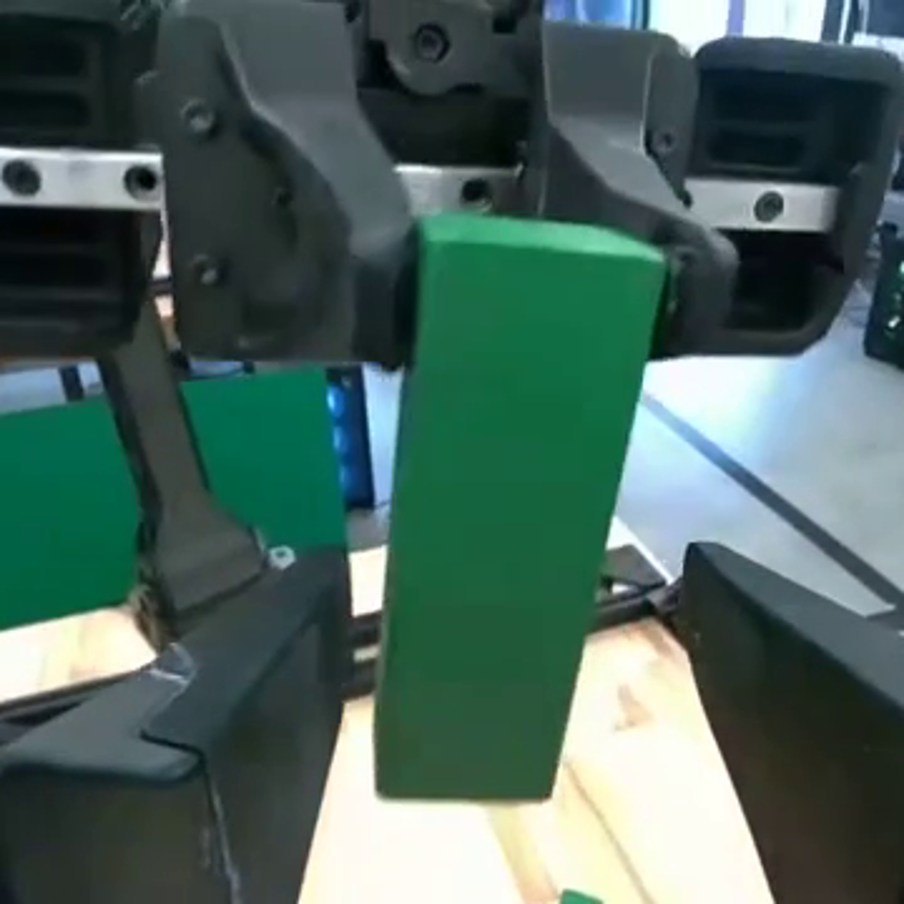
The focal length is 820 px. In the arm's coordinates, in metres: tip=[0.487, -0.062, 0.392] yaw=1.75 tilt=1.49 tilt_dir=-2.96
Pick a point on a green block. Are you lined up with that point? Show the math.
Green block: pixel (503, 503)
Where the gripper would land, going straight down: (536, 585)
Error right in the image ≈ -0.005 m
Error up in the image ≈ -0.010 m (measured parallel to the ground, though from here the point appears above the landing spot)
Image right, in the arm's axes = (cos(yaw), sin(yaw)) = (cos(1.75), sin(1.75)) = (-0.178, 0.984)
Image up, in the arm's axes = (-sin(yaw), cos(yaw)) = (-0.984, -0.178)
Move = error right · image right + error up · image up = -0.005 · (-0.178, 0.984) + (-0.010) · (-0.984, -0.178) = (0.011, -0.003) m
Goal = tip + move = (0.487, -0.062) + (0.011, -0.003) = (0.498, -0.065) m
Length of the move = √(0.011² + (-0.003)²) = 0.011 m
Lined up (within 0.02 m)? 0.011 < 0.02, so yes
